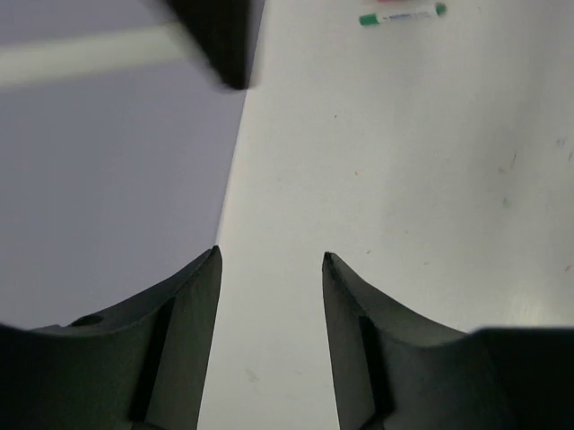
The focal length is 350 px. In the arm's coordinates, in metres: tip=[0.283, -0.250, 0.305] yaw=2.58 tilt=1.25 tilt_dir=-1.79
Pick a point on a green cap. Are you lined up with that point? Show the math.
Green cap: at (439, 12)
Going straight down, the gripper lands at: (487, 282)
Offset right in the picture ≈ -0.013 m
Offset up in the picture ≈ 0.319 m
Picture right, in the arm's axes = (cos(yaw), sin(yaw)) = (cos(2.58), sin(2.58)) = (-0.846, 0.533)
Picture up, in the arm's axes = (-sin(yaw), cos(yaw)) = (-0.533, -0.846)
Move = offset right × picture right + offset up × picture up = -0.013 × (-0.846, 0.533) + 0.319 × (-0.533, -0.846) = (-0.159, -0.277) m
Goal = tip + move = (0.283, -0.250) + (-0.159, -0.277) = (0.124, -0.527) m
Distance to move = √((-0.159)² + (-0.277)²) = 0.319 m
Lined up (within 0.02 m)? 0.319 ≥ 0.02, so no
